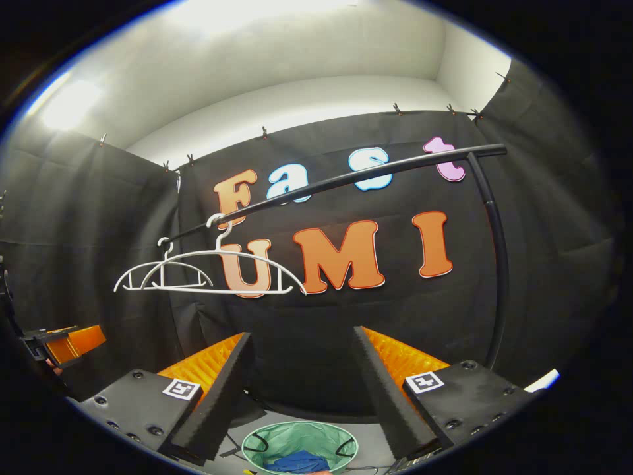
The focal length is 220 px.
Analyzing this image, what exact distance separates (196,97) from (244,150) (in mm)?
1429

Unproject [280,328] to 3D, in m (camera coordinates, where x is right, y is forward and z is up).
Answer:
(-0.168, 0.928, -0.503)

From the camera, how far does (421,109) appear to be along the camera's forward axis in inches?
37.87

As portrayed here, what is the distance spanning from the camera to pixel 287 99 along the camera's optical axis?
1.490 meters

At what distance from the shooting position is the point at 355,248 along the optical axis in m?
0.859

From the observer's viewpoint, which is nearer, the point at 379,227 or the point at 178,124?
the point at 379,227

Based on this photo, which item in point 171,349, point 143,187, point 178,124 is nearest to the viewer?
point 171,349

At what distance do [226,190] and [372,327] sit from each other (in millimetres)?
1102

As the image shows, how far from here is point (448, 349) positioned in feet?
2.207

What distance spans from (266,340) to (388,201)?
97.1 centimetres

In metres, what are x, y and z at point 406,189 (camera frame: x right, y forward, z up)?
(0.403, 0.854, 0.240)

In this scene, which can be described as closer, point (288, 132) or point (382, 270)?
point (382, 270)

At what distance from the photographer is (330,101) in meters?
1.389

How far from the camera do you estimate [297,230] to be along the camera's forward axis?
94.6cm

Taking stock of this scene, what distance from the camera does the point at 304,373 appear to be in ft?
2.898

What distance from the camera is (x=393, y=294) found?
0.791 meters

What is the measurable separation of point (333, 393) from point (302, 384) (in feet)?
0.606
